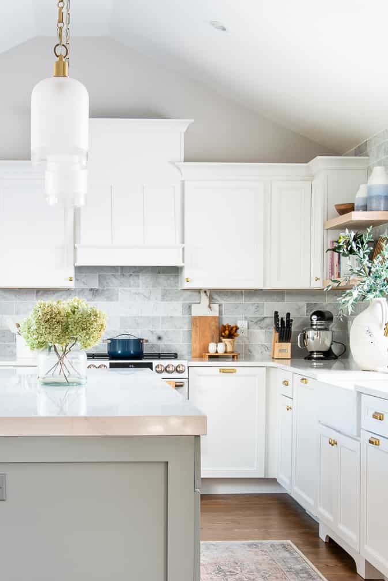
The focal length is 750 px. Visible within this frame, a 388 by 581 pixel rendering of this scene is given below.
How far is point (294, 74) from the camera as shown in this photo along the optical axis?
202 inches

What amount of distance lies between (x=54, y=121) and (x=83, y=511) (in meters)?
1.27

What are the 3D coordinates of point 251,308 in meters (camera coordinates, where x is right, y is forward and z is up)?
(0.45, 6.03, -0.15)

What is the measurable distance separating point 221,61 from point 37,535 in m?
4.16

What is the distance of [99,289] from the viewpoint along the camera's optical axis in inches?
232

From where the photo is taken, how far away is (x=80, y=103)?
101 inches

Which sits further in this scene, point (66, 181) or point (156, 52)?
point (156, 52)

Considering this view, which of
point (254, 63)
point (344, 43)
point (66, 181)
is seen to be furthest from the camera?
point (254, 63)

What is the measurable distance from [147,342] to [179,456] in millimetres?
3736

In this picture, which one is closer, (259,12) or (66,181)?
(66,181)

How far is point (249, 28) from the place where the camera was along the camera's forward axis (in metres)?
4.80

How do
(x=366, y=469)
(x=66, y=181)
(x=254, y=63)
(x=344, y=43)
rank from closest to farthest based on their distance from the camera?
(x=66, y=181)
(x=366, y=469)
(x=344, y=43)
(x=254, y=63)

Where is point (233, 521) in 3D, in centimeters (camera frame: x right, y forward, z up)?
(25, 458, -143)

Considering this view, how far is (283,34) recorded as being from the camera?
466 cm

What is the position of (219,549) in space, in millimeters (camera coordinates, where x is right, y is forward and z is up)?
(138, 3940, -1387)

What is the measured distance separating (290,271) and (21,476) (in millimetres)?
3820

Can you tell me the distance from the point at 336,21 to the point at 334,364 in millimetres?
2307

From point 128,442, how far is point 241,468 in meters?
3.31

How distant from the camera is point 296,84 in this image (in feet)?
17.3

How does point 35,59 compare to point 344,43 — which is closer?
point 344,43

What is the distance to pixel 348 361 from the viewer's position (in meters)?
5.70

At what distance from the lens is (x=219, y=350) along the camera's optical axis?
225 inches

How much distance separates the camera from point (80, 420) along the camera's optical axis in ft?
6.71
